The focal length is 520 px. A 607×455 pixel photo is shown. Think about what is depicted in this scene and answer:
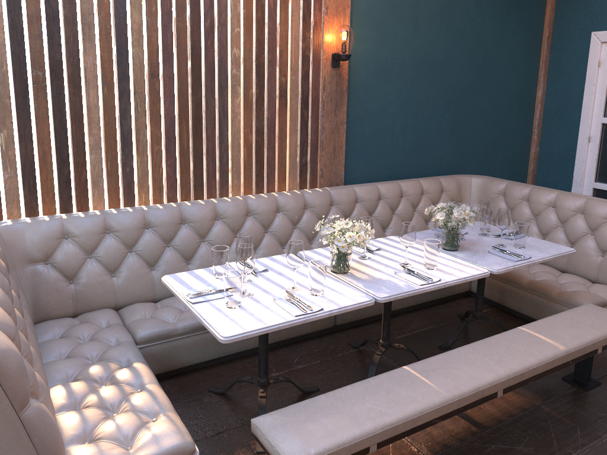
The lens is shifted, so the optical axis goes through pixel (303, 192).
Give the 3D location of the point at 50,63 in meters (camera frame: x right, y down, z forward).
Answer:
(-1.48, -0.75, 3.08)

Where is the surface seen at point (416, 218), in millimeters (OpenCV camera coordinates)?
(967, 224, 4490)

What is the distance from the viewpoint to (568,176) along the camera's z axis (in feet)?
17.7

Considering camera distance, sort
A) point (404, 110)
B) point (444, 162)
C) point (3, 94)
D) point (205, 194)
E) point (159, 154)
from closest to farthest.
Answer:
point (3, 94) → point (159, 154) → point (205, 194) → point (404, 110) → point (444, 162)

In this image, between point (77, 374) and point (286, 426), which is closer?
point (286, 426)

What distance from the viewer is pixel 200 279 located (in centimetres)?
268

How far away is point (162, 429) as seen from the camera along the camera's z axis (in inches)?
81.1

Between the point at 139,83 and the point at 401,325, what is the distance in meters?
2.42

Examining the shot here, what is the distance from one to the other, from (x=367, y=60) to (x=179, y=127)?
1697mm

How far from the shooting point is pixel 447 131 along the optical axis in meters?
4.95

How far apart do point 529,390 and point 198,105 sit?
270 cm

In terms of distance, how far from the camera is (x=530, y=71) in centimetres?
542

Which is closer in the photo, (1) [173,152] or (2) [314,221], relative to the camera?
(1) [173,152]

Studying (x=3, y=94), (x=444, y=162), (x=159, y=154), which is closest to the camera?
(x=3, y=94)

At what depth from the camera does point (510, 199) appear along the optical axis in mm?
4503

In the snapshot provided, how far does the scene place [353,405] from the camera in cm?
212

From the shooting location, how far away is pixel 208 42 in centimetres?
355

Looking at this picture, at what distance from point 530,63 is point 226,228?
147 inches

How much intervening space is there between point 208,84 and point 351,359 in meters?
2.05

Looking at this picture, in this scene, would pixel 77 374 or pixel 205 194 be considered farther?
pixel 205 194

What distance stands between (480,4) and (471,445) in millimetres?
3882

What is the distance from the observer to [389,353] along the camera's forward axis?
10.9ft

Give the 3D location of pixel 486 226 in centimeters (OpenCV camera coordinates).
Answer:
(127, 24, 365)
